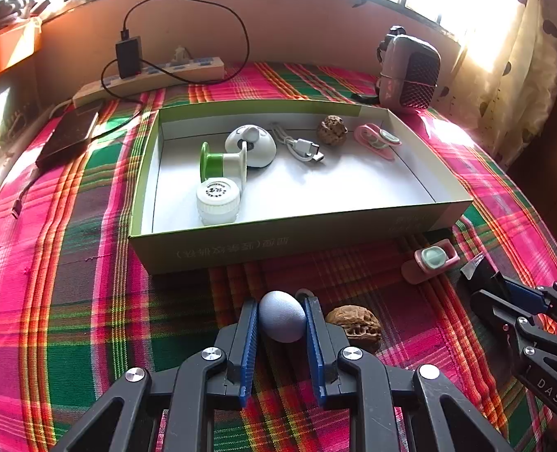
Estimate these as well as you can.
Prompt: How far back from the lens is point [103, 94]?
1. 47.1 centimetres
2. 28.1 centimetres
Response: 2.

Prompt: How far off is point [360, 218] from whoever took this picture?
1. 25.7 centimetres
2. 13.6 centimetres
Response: 2.

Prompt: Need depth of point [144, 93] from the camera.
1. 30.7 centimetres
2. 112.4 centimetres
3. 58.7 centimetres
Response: 1.

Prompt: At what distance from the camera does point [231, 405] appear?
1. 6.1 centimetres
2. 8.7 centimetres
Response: 1.

